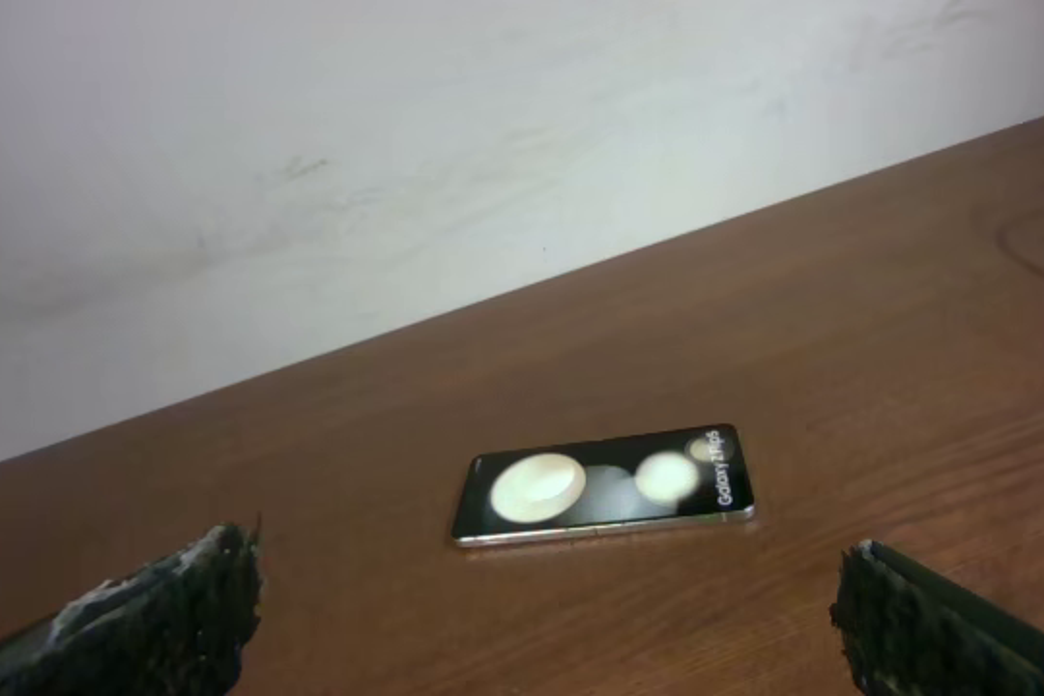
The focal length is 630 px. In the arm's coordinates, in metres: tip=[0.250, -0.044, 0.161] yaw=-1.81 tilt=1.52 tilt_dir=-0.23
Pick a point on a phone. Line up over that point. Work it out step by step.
Phone: pixel (660, 480)
Spot straight below the gripper: below the picture
Error right in the picture ≈ 0.015 m
Error up in the picture ≈ 0.200 m
Picture right, in the arm's axes = (cos(yaw), sin(yaw)) = (cos(-1.81), sin(-1.81)) = (-0.237, -0.972)
Picture up, in the arm's axes = (-sin(yaw), cos(yaw)) = (0.972, -0.237)
Move = error right × picture right + error up × picture up = 0.015 × (-0.237, -0.972) + 0.200 × (0.972, -0.237) = (0.191, -0.062) m
Target = tip + move = (0.250, -0.044) + (0.191, -0.062) = (0.441, -0.106) m
Length of the move = √(0.191² + (-0.062)²) = 0.201 m
Lined up before the move (within 0.02 m)? 0.201 ≥ 0.02, so no
